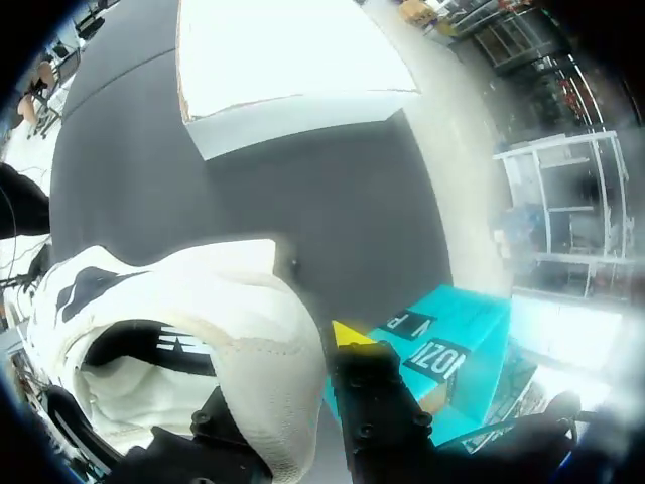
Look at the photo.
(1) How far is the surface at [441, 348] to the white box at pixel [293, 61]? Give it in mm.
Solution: ~365mm.
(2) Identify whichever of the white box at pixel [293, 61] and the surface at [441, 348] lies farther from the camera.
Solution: The surface at [441, 348].
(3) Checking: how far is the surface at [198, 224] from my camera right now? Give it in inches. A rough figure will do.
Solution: ~9in.
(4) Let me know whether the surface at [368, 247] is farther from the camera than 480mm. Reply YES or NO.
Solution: NO.
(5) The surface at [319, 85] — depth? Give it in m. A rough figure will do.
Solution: ~0.17m.
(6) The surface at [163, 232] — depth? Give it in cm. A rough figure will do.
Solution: ~22cm.
